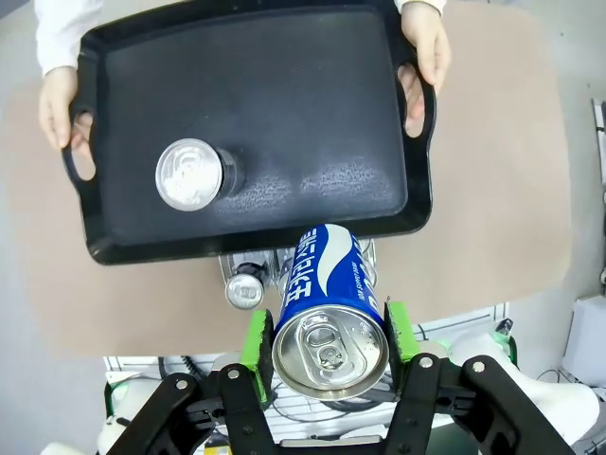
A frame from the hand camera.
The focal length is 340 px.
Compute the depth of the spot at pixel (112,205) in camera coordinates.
Around 38.7 centimeters
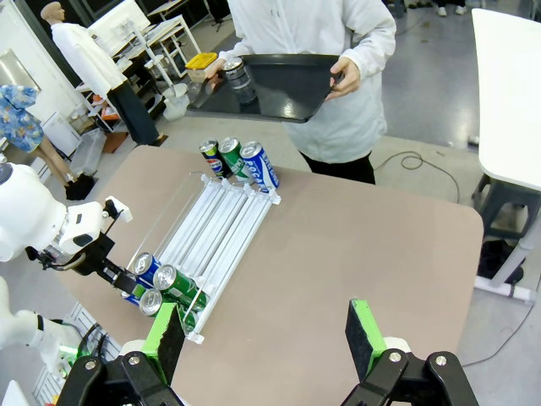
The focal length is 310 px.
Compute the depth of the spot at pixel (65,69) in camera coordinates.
Around 312.9 centimeters
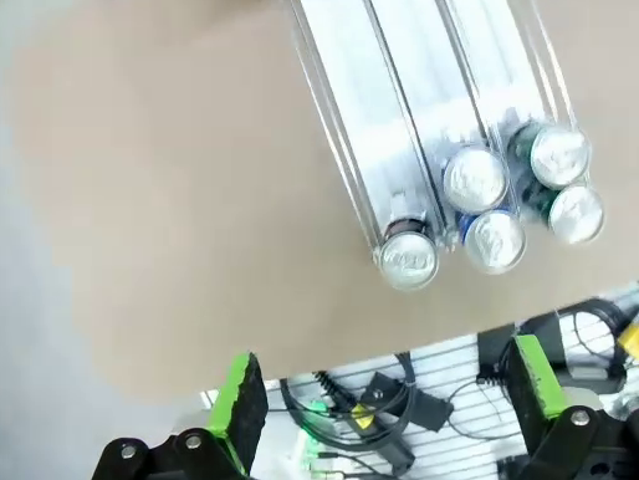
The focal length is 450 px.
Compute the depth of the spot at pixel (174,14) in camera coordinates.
Around 49.3 centimeters
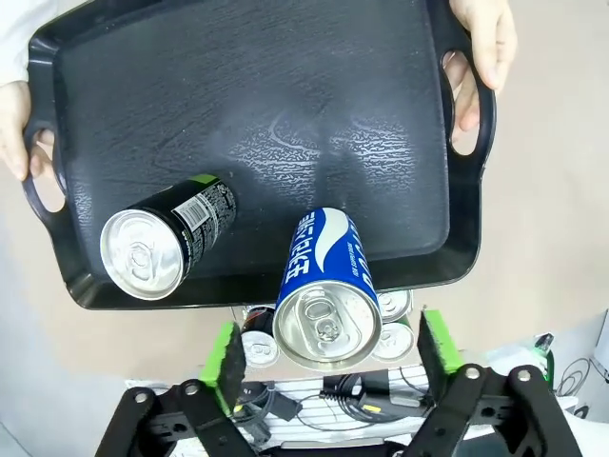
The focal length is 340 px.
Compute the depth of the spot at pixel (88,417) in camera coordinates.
Around 171.7 centimeters
